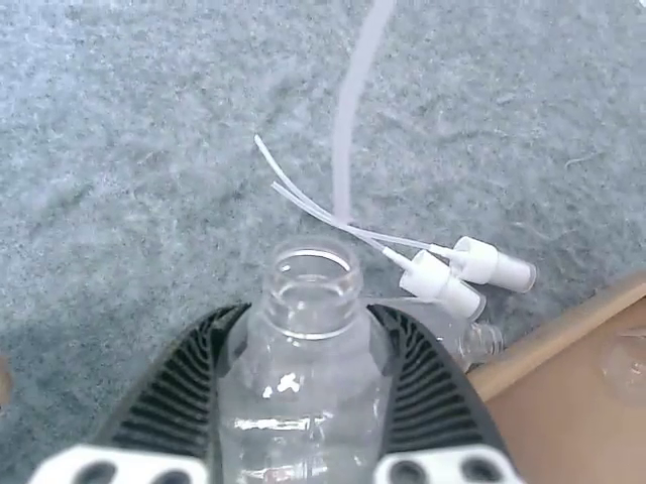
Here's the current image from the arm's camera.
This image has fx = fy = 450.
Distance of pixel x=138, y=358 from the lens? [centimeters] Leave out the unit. 21.0
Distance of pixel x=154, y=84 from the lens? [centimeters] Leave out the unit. 26.1
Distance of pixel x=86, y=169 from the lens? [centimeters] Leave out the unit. 23.7
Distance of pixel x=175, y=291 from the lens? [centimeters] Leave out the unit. 22.2
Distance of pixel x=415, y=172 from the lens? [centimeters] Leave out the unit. 26.8
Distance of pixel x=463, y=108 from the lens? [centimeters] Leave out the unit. 29.1
